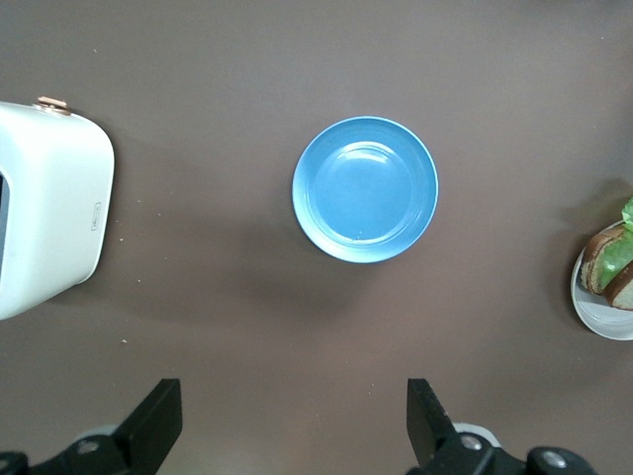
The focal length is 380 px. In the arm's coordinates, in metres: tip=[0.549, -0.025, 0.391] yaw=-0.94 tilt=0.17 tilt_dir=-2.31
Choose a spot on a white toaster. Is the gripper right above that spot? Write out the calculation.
White toaster: pixel (55, 153)
Where the gripper would land: (302, 218)
Offset right in the image ≈ -0.252 m
Offset up in the image ≈ 0.096 m
Image right, in the arm's axes = (cos(yaw), sin(yaw)) = (cos(-0.94), sin(-0.94)) = (0.590, -0.808)
Image up, in the arm's axes = (-sin(yaw), cos(yaw)) = (0.808, 0.590)
Move = offset right · image right + offset up · image up = -0.252 · (0.590, -0.808) + 0.096 · (0.808, 0.590) = (-0.071, 0.260) m
Target = tip + move = (0.549, -0.025) + (-0.071, 0.260) = (0.478, 0.235) m
Length of the move = √((-0.071)² + 0.260²) = 0.270 m
Lined up (within 0.02 m)? 0.270 ≥ 0.02, so no
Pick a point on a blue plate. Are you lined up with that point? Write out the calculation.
Blue plate: pixel (366, 177)
Where the gripper would land: (302, 218)
Offset right in the image ≈ 0.089 m
Offset up in the image ≈ 0.053 m
Image right, in the arm's axes = (cos(yaw), sin(yaw)) = (cos(-0.94), sin(-0.94)) = (0.590, -0.808)
Image up, in the arm's axes = (-sin(yaw), cos(yaw)) = (0.808, 0.590)
Move = offset right · image right + offset up · image up = 0.089 · (0.590, -0.808) + 0.053 · (0.808, 0.590) = (0.095, -0.041) m
Target = tip + move = (0.549, -0.025) + (0.095, -0.041) = (0.644, -0.066) m
Length of the move = √(0.095² + (-0.041)²) = 0.103 m
Lined up (within 0.02 m)? 0.103 ≥ 0.02, so no
